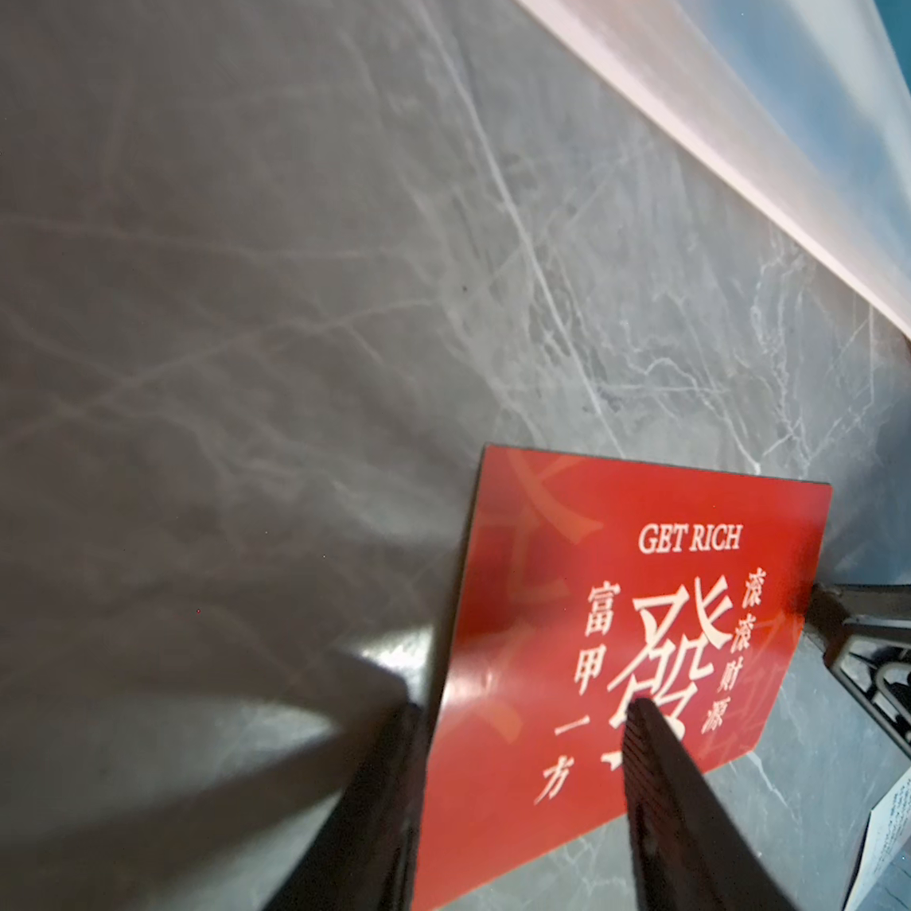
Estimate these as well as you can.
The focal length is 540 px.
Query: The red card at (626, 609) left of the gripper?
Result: no
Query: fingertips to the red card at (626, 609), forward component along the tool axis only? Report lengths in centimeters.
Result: I'd say 3.2 cm.
